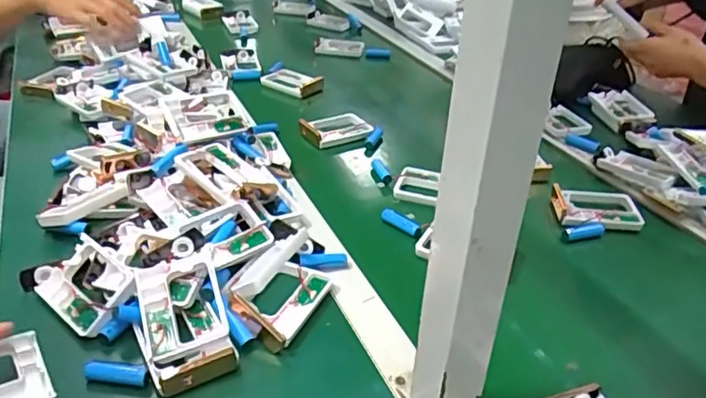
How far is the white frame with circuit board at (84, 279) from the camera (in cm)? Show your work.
Endpoints: (35, 269), (99, 331)
Actual size ~ 8.2 cm
Size in the image = sqrt((99 - 35)**2 + (331 - 269)**2) = 89 px
Focal length ~ 590 px
Depth = focal length * actual size / size in the image = 590 * 8.2 / 89 = 54.4 cm
